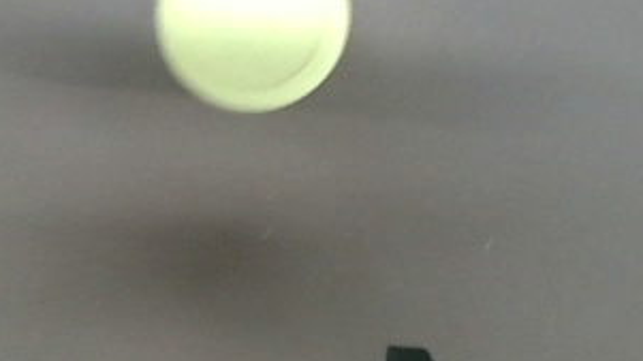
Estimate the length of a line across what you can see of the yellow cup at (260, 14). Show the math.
Real span ≈ 5.8 cm
Edges: (154, 14), (351, 14)
Span in pixels = 351 - 154 = 197 px
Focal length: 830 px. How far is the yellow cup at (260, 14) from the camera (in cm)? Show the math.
Depth = focal length · real span / span in pixels = 830 · 5.8 / 197 = 24.4 cm
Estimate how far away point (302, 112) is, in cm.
32.8
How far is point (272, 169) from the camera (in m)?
0.332
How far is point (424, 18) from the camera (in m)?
0.322
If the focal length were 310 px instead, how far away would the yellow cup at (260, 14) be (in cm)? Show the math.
Depth = focal length · real span / span in pixels = 310 · 5.8 / 197 = 9.1 cm
